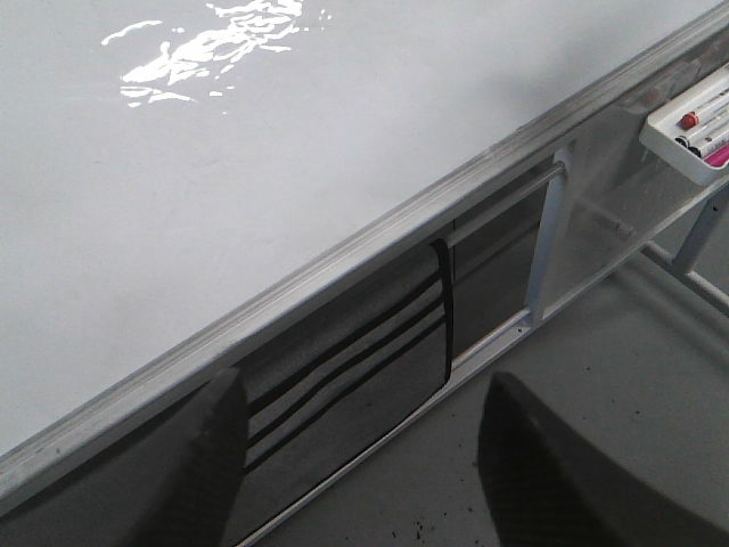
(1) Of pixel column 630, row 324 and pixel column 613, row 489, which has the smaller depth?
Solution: Pixel column 613, row 489
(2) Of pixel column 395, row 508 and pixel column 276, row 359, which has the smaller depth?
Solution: Pixel column 276, row 359
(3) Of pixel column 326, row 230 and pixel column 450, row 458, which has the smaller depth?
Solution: Pixel column 326, row 230
